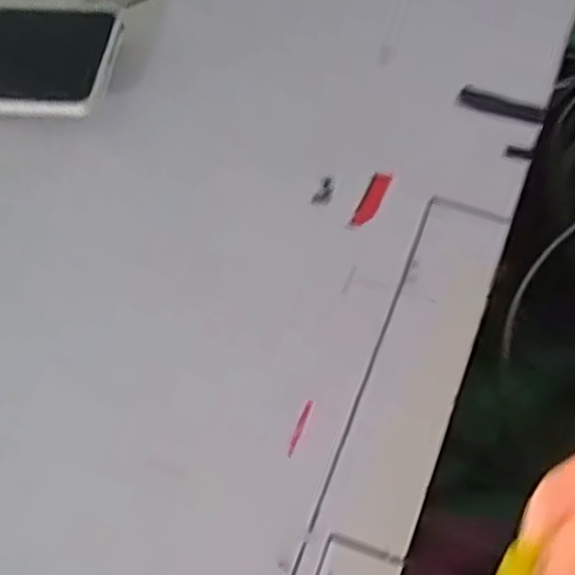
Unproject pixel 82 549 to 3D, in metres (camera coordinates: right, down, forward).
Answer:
(-0.143, 0.185, 0.540)

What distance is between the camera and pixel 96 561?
1.765ft

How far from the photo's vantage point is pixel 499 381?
1054 mm

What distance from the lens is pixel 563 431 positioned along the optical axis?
1.02 meters

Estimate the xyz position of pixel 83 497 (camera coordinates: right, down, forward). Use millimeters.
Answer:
(-145, 152, 555)

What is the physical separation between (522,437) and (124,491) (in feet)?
2.11

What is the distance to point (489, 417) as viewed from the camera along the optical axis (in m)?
1.05

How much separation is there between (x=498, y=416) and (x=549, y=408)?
0.224 feet

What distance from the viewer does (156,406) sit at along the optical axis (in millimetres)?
578

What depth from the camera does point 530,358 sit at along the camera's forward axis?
1047 mm

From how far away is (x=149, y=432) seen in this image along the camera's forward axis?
0.57 m

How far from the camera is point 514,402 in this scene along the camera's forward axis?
104.6cm

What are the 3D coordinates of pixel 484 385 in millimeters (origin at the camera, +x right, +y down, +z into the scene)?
(273, 138, 1056)

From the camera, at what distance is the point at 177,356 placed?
1.901ft
